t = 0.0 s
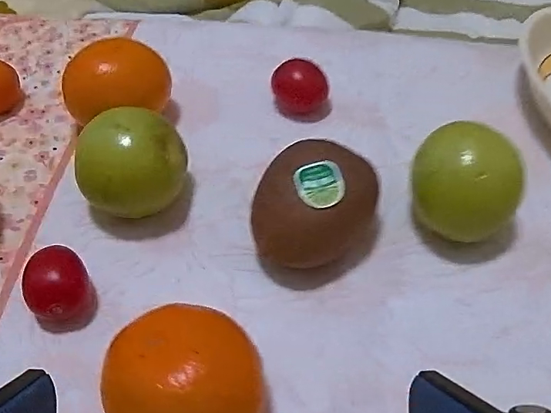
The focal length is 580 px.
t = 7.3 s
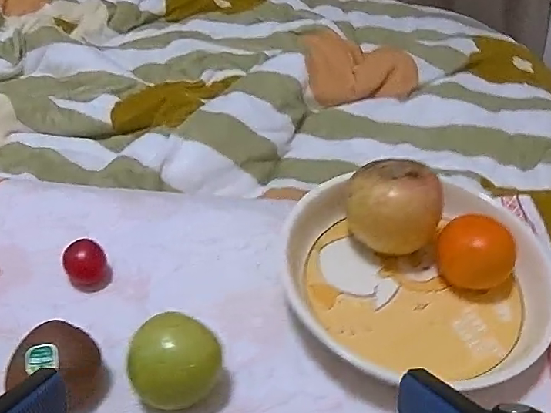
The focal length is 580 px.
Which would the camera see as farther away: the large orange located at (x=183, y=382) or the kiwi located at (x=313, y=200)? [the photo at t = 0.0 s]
I'd go with the kiwi.
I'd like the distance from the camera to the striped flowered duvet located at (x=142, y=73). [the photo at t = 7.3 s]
About 99.2 cm.
